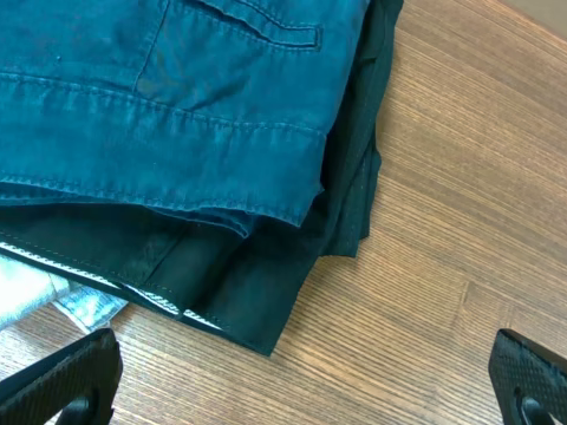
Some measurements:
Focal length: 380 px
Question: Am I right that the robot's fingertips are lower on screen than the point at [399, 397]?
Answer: No.

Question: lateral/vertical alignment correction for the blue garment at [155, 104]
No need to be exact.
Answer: Left: 6 cm, up: 5 cm.

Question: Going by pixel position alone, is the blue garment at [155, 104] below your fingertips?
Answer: No.

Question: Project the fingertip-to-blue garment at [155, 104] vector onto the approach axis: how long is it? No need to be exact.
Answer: ~8 cm.

